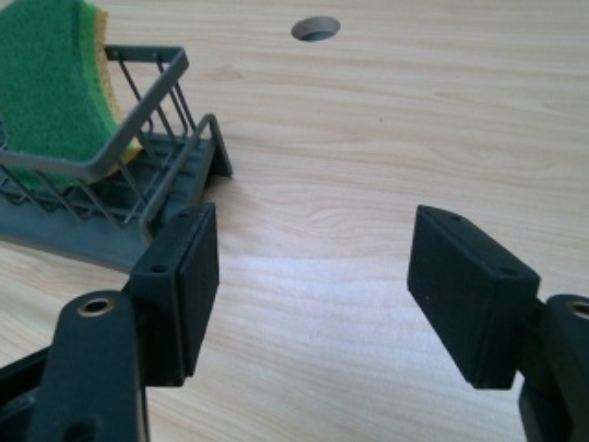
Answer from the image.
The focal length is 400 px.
The camera depth at the point at [65, 41] is 202 mm.
As far as I can tell, the point at [170, 179] is 231 mm from the camera.
Of the point at [260, 365] and the point at [127, 251], the more distant from the viewpoint is the point at [127, 251].
The point at [67, 113] sits 205 mm from the camera.
In camera coordinates, the point at [335, 387] has a depth of 200 mm.
